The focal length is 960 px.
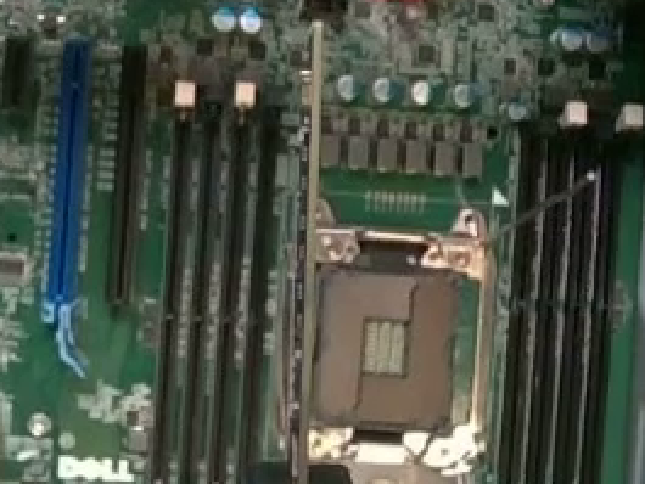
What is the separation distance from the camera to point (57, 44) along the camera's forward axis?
329 mm

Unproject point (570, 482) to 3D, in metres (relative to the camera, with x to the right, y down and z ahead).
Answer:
(0.089, 0.086, 0.368)

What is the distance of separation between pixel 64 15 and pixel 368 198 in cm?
12.7

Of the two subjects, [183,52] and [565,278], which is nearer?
[183,52]

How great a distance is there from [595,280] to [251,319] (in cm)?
12.6

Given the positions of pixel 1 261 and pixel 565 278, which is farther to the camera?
pixel 565 278

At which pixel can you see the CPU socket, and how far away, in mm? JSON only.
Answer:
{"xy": [383, 344], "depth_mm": 354}

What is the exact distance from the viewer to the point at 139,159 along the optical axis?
0.333 meters

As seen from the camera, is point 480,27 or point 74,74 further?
point 480,27

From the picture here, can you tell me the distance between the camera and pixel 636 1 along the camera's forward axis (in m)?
0.356

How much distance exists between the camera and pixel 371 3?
0.342 metres

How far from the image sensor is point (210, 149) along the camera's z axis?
1.108ft

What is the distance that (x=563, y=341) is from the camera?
363mm

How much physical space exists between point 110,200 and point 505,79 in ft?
0.489

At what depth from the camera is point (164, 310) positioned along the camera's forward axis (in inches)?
13.41

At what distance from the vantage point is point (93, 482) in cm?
34.6

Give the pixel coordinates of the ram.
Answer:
(315, 246)

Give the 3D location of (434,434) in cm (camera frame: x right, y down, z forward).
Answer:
(3.9, 6.8, 35.9)

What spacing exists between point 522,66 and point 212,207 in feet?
0.405
